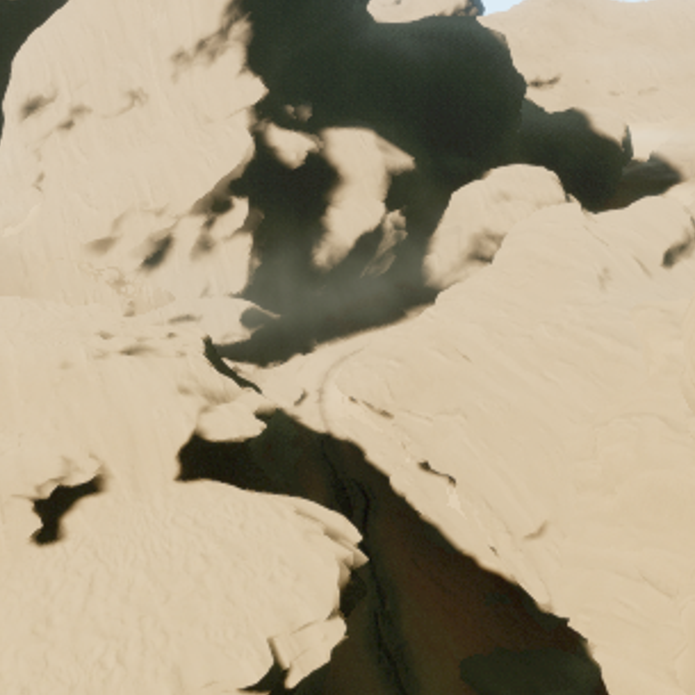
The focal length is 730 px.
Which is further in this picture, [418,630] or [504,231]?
[504,231]

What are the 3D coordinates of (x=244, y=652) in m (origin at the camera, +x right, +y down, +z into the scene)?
(-2.96, 7.90, 21.37)

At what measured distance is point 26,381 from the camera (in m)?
29.9

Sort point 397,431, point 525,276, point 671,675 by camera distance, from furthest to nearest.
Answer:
point 525,276 → point 397,431 → point 671,675

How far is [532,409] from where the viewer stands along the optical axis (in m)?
46.0

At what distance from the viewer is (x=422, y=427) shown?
50110mm

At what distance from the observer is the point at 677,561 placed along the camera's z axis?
20.7m

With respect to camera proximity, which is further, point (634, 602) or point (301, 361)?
point (301, 361)

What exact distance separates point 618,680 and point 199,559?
11.7 meters

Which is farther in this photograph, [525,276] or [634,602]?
[525,276]

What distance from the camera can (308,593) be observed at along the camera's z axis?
75.7 feet

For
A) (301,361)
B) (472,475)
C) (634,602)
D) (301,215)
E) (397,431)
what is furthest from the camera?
(301,215)

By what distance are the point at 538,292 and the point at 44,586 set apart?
3853 cm

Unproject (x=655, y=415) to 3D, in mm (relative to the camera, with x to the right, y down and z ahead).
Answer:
(8493, 1609, 23755)

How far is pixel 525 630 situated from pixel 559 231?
2660 centimetres

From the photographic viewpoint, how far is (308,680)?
40.1 m

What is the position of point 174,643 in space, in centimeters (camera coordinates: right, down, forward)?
(-502, 804, 2191)

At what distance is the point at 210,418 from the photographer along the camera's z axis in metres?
29.7

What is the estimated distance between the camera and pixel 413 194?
78.1m

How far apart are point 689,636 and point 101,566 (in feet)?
53.6

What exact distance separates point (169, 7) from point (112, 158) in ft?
55.3

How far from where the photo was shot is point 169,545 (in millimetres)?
25012

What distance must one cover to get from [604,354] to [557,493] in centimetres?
893
